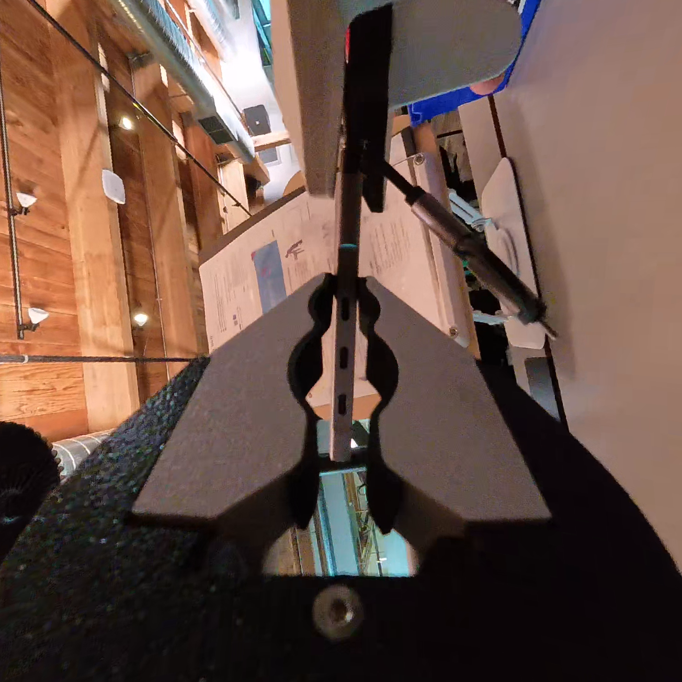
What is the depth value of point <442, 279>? about 1.4 ft
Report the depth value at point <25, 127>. about 10.7 ft
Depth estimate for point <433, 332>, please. about 0.3 ft
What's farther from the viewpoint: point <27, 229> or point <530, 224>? point <27, 229>
